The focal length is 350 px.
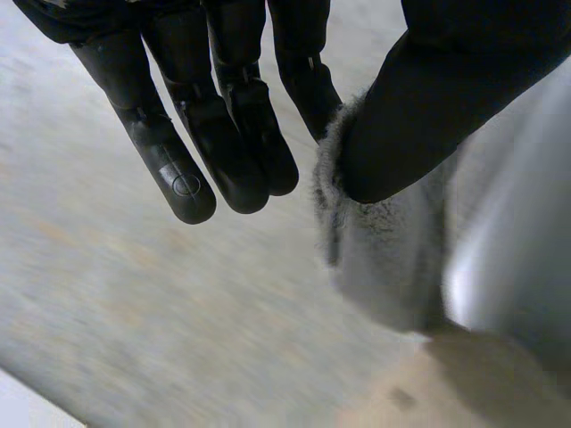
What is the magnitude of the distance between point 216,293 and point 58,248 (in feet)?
0.890

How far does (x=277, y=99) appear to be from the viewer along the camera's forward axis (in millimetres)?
586

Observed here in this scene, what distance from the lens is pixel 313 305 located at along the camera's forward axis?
1.839 feet

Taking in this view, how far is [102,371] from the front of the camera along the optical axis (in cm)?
55.6

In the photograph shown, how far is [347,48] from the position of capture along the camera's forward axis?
59.2 centimetres

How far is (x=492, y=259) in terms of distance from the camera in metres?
0.463

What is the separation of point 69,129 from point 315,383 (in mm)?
582

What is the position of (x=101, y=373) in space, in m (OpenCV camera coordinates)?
(-0.296, 0.250, 0.556)

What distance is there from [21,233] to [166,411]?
37.5 cm

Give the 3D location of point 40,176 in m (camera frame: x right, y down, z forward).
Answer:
(-0.410, -0.067, 0.578)

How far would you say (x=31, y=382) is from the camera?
0.556 meters

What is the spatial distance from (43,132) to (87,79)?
4.57 inches

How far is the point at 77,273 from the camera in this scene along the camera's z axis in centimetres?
56.7

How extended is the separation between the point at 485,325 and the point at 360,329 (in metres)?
0.204

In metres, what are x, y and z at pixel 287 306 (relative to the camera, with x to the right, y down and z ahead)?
(0.002, 0.143, 0.561)

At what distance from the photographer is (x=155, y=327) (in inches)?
22.04

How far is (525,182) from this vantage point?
1.626ft

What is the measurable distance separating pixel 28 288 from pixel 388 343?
0.590 m
